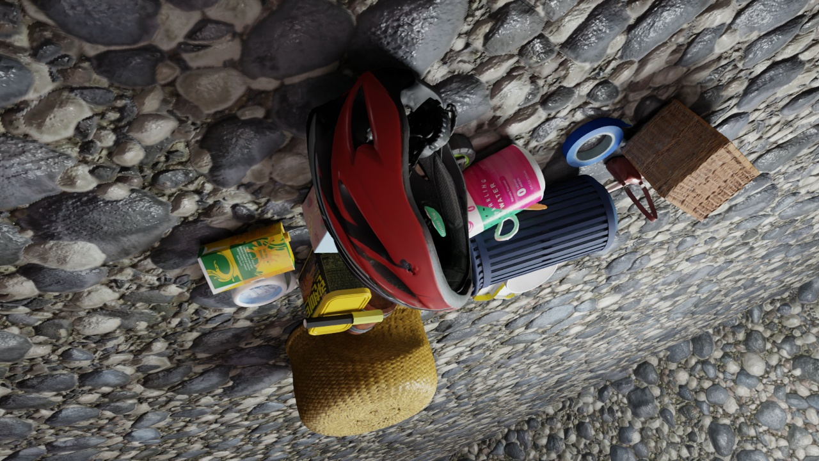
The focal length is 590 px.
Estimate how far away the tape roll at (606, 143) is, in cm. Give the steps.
Edges: (565, 157), (630, 125)
Real size: about 10.9 cm
Size in the image = sqrt((630 - 565)^2 + (157 - 125)^2) = 72 px
Distance = focal length * real size / size in the image = 590 * 10.9 / 72 = 89.3 cm
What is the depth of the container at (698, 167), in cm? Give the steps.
Edges: (647, 121), (726, 201)
Real size: about 17.3 cm
Size in the image = sqrt((726 - 647)^2 + (201 - 121)^2) = 112 px
Distance = focal length * real size / size in the image = 590 * 17.3 / 112 = 91.1 cm
